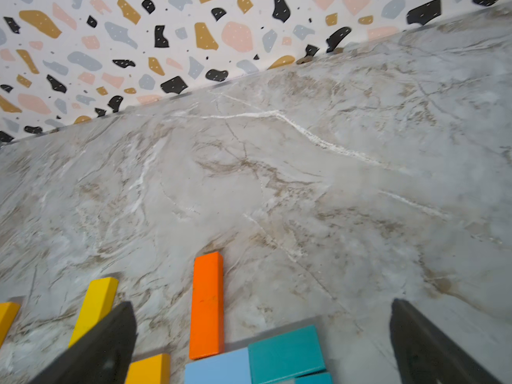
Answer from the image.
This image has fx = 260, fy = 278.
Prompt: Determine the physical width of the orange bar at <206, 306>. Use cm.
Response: 3.3 cm

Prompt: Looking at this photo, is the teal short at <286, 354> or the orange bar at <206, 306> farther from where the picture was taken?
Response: The orange bar

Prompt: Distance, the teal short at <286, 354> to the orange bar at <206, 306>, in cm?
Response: 8.7 cm

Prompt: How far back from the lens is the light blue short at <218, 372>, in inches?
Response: 8.7 in

